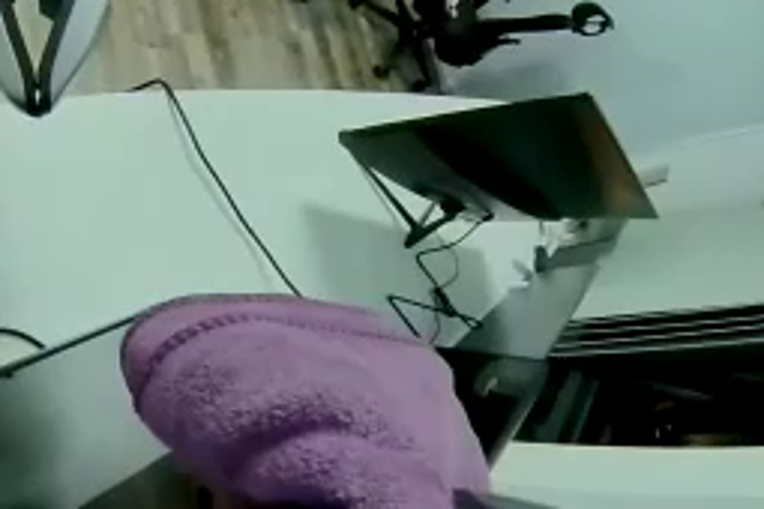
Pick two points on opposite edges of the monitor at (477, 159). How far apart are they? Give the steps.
True size ≈ 39.6 cm
Opposite edges: (361, 163), (625, 155)
Size in the image = √((625 − 361)² + (163 − 155)²) = 264 px
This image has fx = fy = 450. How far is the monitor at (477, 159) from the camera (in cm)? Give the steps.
Distance from the camera = focal length × true size ÷ size in the image = 450 × 39.6 ÷ 264 = 67.5 cm
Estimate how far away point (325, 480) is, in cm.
8.5
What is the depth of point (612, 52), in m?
2.308
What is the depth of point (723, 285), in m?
1.377
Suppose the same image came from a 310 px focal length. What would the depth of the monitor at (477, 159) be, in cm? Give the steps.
Distance from the camera = focal length × true size ÷ size in the image = 310 × 39.6 ÷ 264 = 46.5 cm
